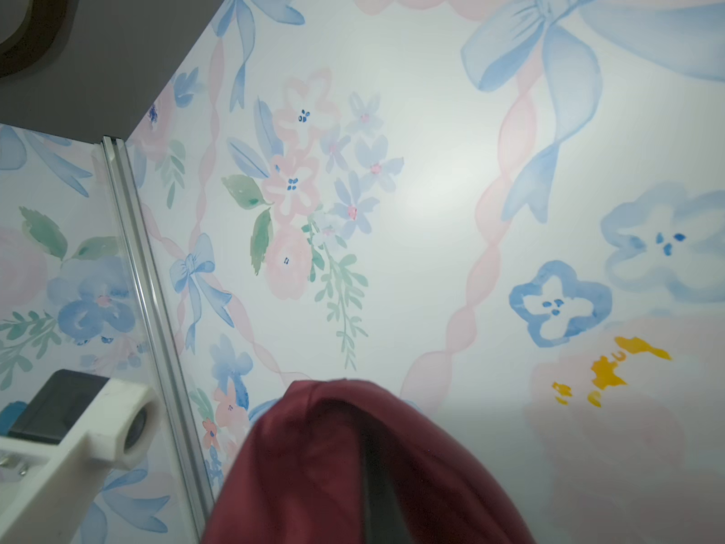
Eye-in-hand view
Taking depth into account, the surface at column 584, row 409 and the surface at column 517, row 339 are 63 millimeters apart.
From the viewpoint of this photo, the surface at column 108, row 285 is 532 millimeters away.
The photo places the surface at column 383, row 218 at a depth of 313 millimeters.
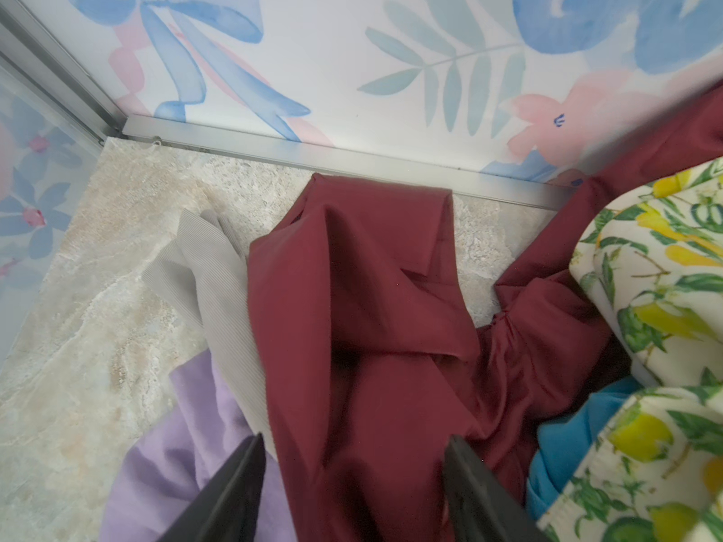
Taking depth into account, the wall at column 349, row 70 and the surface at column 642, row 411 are 226 millimeters apart.
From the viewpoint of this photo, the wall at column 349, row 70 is 203 millimeters away.
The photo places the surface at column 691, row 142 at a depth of 174 millimeters.
